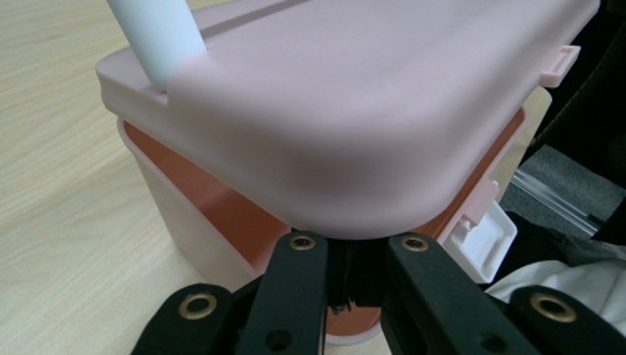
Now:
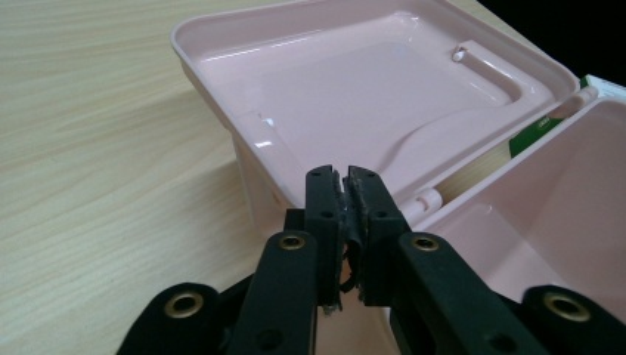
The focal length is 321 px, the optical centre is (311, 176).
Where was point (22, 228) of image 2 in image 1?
out of view
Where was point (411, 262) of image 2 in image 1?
on the gripper
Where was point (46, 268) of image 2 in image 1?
out of view
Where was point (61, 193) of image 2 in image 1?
out of view
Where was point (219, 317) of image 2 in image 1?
on the gripper
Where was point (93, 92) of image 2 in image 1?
out of view
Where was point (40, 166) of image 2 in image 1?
out of view
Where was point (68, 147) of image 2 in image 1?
out of view
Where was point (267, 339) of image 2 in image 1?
on the gripper
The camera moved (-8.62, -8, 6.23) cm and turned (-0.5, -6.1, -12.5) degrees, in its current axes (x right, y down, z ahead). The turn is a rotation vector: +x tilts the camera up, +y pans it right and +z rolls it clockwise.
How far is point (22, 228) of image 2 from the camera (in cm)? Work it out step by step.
In image 1: out of view, so can't triangulate
Estimated depth ≈ 19.9 cm
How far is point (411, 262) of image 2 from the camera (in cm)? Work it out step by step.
In image 1: it moves with the camera, so can't triangulate
Estimated depth ≈ 6.7 cm
